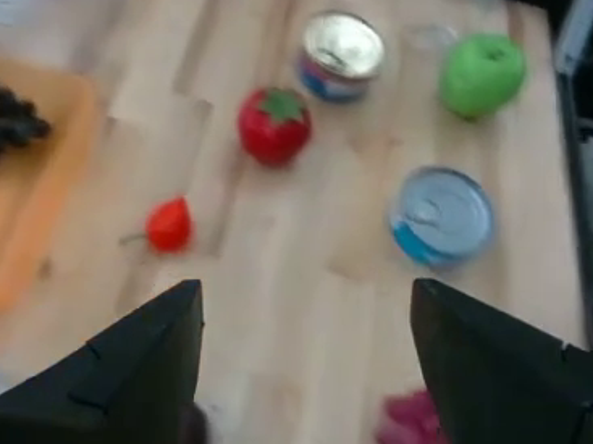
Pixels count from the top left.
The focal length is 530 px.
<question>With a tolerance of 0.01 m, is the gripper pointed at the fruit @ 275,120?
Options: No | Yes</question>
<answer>No</answer>
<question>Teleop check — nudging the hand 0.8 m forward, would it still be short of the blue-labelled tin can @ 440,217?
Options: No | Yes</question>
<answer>No</answer>
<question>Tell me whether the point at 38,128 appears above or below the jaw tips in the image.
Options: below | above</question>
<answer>above</answer>
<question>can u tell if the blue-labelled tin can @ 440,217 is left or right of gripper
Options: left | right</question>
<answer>right</answer>
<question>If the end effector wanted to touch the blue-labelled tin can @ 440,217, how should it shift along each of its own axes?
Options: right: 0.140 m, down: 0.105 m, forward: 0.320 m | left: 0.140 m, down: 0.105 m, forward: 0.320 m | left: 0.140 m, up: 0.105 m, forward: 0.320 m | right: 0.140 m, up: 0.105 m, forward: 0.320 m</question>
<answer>right: 0.140 m, down: 0.105 m, forward: 0.320 m</answer>
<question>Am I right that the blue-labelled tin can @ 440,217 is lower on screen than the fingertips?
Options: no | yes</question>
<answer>no</answer>
